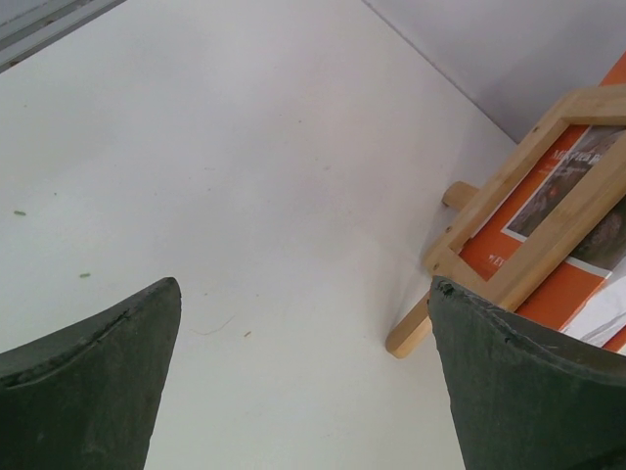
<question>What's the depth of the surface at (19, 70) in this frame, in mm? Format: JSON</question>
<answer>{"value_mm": 317}</answer>
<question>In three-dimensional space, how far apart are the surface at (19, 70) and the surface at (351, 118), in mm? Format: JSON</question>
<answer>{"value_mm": 302}</answer>
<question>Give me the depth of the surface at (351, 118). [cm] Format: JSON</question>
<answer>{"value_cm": 45.7}</answer>
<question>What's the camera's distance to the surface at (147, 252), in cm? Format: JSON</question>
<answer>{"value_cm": 31.1}</answer>
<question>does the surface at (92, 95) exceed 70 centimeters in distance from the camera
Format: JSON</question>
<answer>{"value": false}</answer>
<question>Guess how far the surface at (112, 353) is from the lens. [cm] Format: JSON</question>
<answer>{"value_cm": 9.6}</answer>
